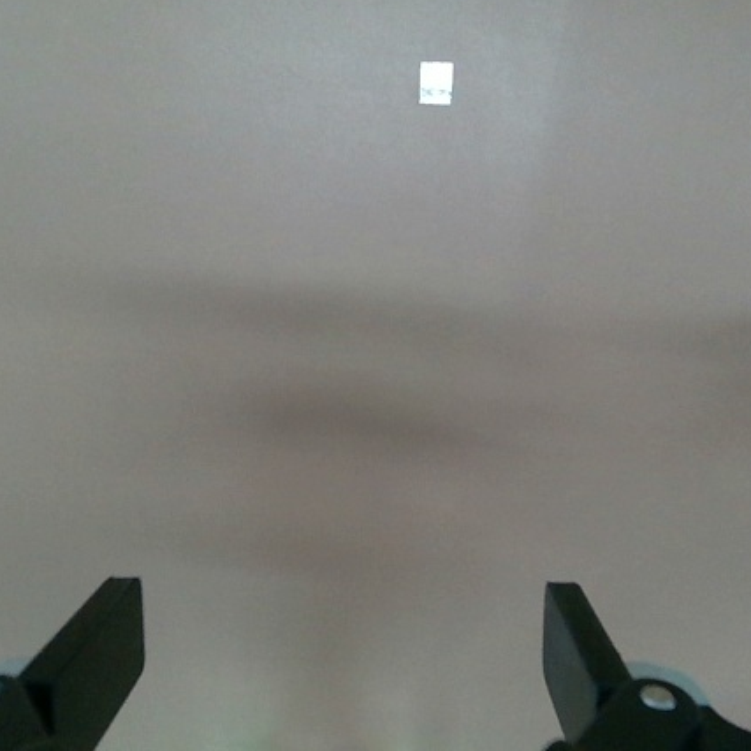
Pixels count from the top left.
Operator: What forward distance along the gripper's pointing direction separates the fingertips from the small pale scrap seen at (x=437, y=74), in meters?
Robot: Along the gripper's pointing direction, the small pale scrap seen at (x=437, y=74) lies ahead of the fingertips by 0.362 m.
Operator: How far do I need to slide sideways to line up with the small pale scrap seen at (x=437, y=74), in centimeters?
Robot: Seen from the wrist camera, the small pale scrap seen at (x=437, y=74) is offset from the fingertips by 4.5 cm right.
